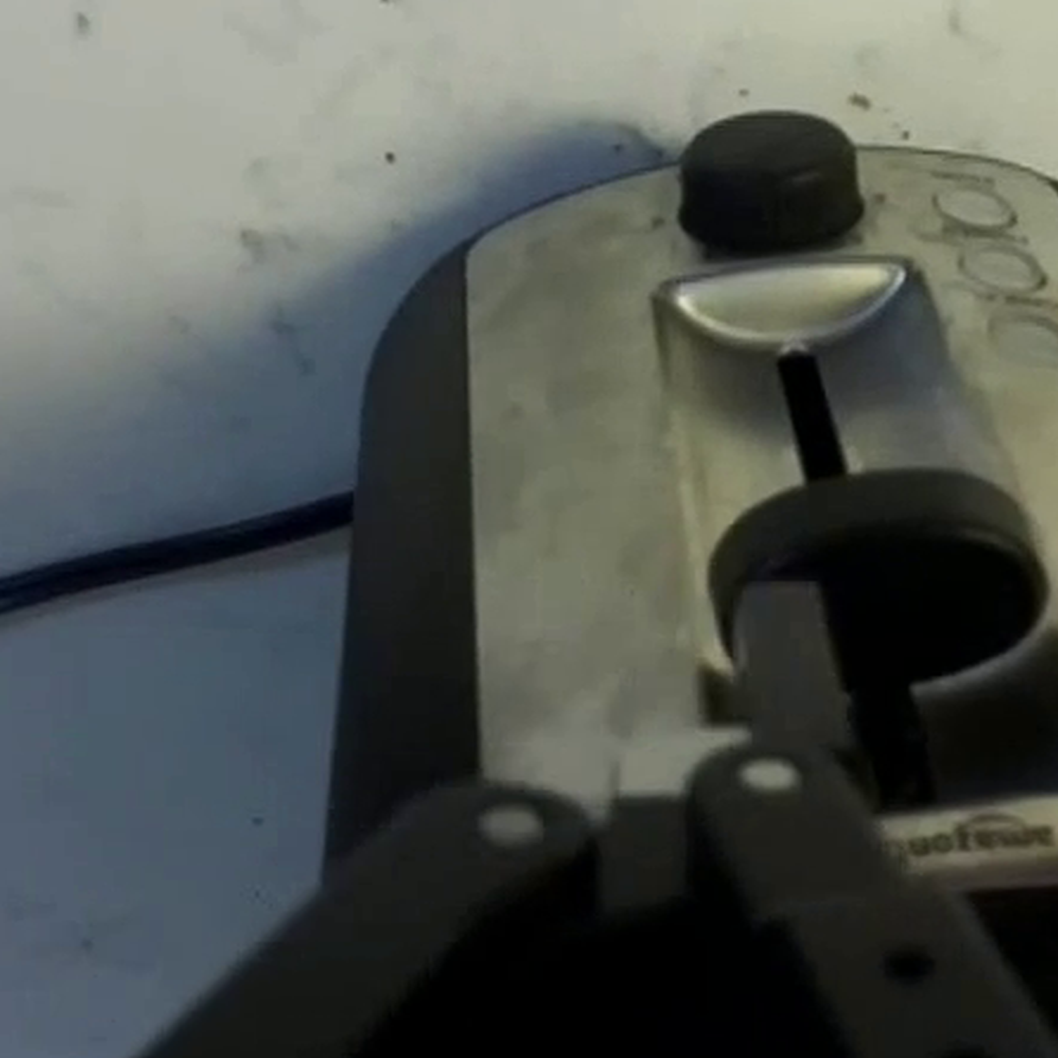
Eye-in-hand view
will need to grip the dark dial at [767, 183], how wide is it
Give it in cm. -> 2.7 cm
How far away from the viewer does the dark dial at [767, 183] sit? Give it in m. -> 0.259 m
